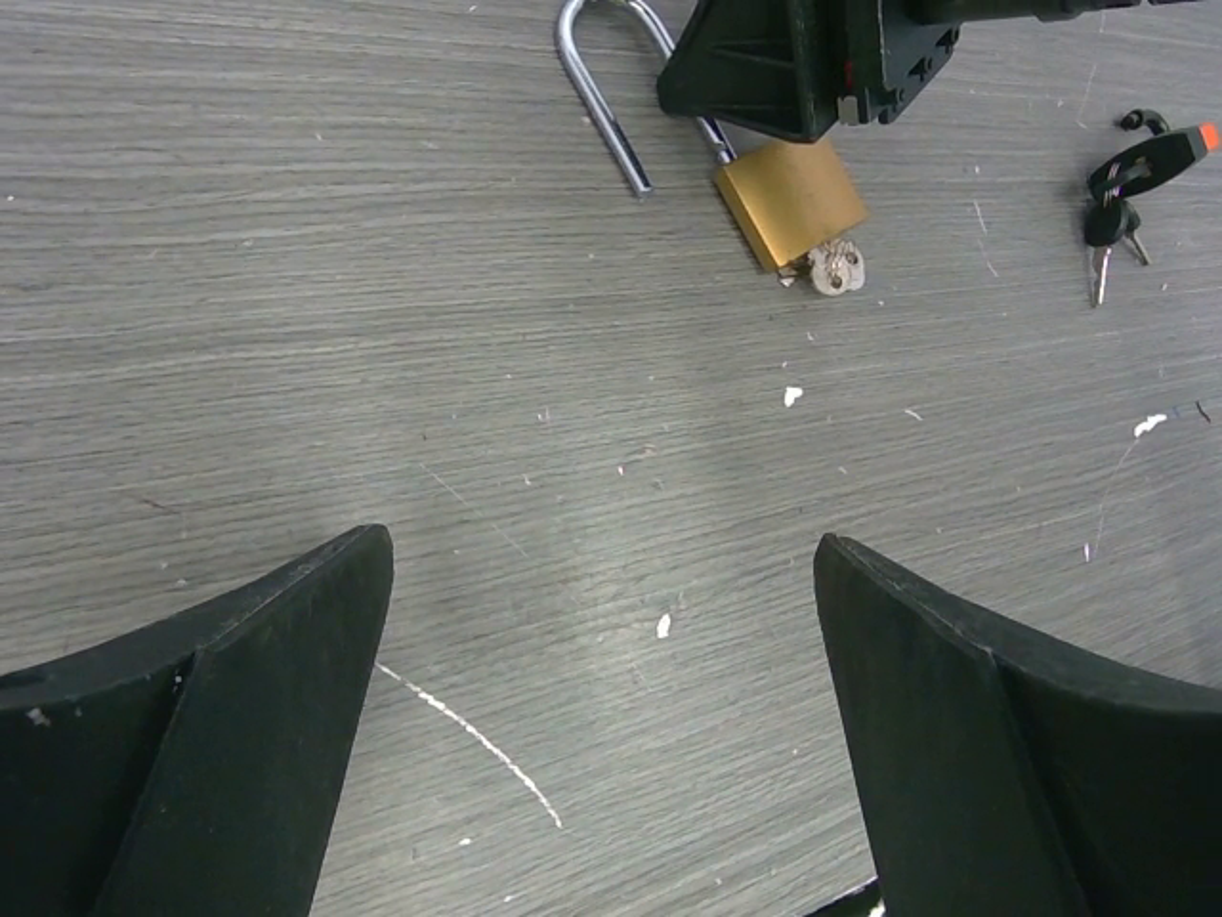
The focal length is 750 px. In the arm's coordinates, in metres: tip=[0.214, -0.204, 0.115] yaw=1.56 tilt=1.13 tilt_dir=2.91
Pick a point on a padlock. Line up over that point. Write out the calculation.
Padlock: at (787, 201)
Where the gripper would land: (468, 568)
Error right in the image ~ 0.112 m
Error up in the image ~ 0.143 m
Image right, in the arm's axes = (cos(yaw), sin(yaw)) = (cos(1.56), sin(1.56)) = (0.011, 1.000)
Image up, in the arm's axes = (-sin(yaw), cos(yaw)) = (-1.000, 0.011)
Move = error right * image right + error up * image up = 0.112 * (0.011, 1.000) + 0.143 * (-1.000, 0.011) = (-0.142, 0.114) m
Goal = tip + move = (0.214, -0.204) + (-0.142, 0.114) = (0.072, -0.090) m
Length of the move = sqrt((-0.142)**2 + 0.114**2) = 0.182 m
Lined up before the move (within 0.02 m)? 0.182 >= 0.02, so no
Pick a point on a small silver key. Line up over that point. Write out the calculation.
Small silver key: at (835, 268)
Where the gripper would land: (468, 568)
Error right in the image ~ 0.143 m
Error up in the image ~ 0.125 m
Image right, in the arm's axes = (cos(yaw), sin(yaw)) = (cos(1.56), sin(1.56)) = (0.011, 1.000)
Image up, in the arm's axes = (-sin(yaw), cos(yaw)) = (-1.000, 0.011)
Move = error right * image right + error up * image up = 0.143 * (0.011, 1.000) + 0.125 * (-1.000, 0.011) = (-0.123, 0.144) m
Goal = tip + move = (0.214, -0.204) + (-0.123, 0.144) = (0.091, -0.060) m
Length of the move = sqrt((-0.123)**2 + 0.144**2) = 0.189 m
Lined up before the move (within 0.02 m)? 0.189 >= 0.02, so no
